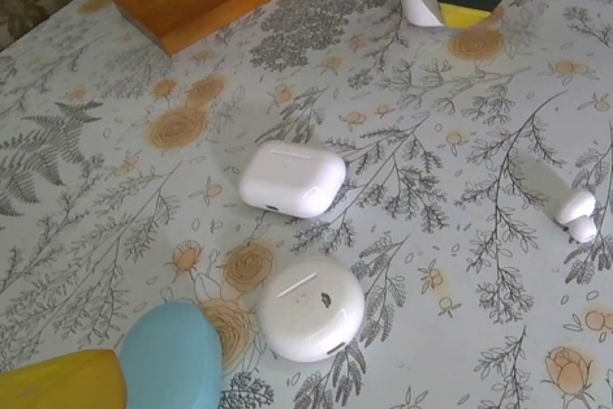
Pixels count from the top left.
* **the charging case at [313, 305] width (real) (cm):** 4.6
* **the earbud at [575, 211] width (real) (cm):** 2.0
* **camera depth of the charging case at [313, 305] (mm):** 221
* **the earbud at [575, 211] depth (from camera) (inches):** 9.5
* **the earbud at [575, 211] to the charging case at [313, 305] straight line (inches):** 5.1
